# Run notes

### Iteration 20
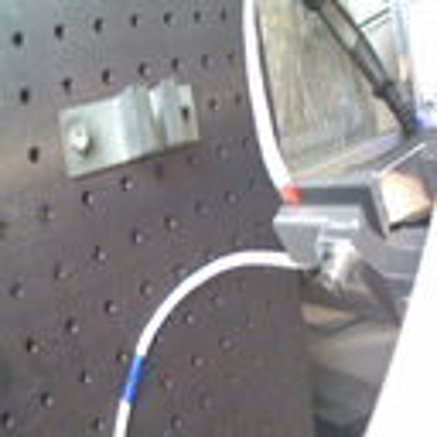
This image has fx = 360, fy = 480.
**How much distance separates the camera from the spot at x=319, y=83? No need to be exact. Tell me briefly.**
Looks like 0.53m.

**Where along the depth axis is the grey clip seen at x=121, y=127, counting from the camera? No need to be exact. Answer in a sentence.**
The grey clip seen at x=121, y=127 sits about 0.20m away.

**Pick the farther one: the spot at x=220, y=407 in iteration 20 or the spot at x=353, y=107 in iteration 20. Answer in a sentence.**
The spot at x=353, y=107 in iteration 20 lies farther out.


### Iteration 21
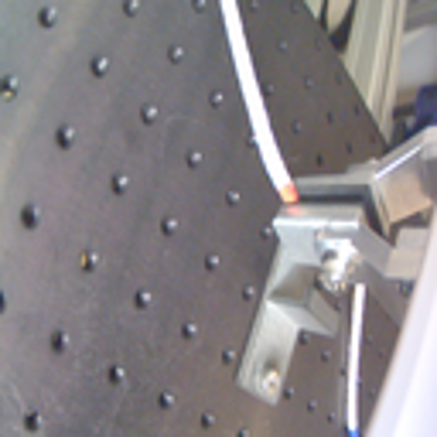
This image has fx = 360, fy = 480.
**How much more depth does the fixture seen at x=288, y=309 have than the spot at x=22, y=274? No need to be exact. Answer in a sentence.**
The fixture seen at x=288, y=309 sits 0.06m further back.

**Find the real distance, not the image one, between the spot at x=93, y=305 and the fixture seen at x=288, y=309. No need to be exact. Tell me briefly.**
approx 0.09m


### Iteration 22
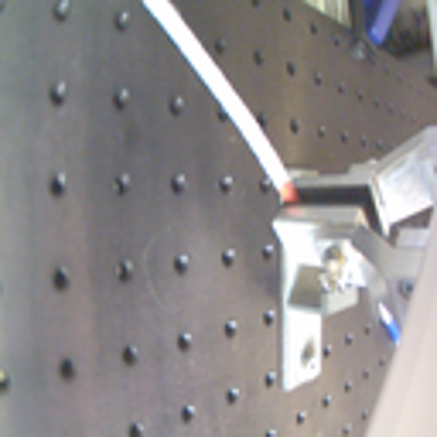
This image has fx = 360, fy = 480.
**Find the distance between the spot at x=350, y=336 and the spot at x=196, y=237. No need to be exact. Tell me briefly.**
0.13m or so.

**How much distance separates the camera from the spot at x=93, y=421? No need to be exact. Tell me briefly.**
Roughly 0.12m from the viewpoint.

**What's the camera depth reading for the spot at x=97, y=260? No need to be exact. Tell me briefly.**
Roughly 0.13m.


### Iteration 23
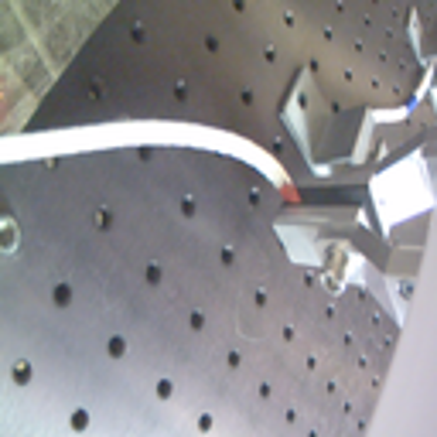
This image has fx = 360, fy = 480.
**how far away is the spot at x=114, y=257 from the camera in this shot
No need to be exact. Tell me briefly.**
Estimated at 0.12m.

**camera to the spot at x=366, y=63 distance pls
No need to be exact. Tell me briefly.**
Around 0.23m.

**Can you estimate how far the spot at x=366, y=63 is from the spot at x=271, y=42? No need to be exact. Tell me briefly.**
Approximately 0.10m.

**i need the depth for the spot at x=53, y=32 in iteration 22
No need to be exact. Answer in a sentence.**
I'd estimate 0.12m.

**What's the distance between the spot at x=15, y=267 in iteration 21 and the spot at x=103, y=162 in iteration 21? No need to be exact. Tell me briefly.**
About 0.04m, straight-line.

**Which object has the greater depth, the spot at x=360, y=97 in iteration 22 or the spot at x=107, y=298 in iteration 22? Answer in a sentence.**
The spot at x=360, y=97 in iteration 22, it's more distant.

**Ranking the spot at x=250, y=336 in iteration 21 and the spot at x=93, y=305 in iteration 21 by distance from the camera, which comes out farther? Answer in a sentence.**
The spot at x=250, y=336 in iteration 21 is further away.

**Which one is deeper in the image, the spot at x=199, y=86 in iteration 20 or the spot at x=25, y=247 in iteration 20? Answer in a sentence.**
The spot at x=199, y=86 in iteration 20 is deeper.

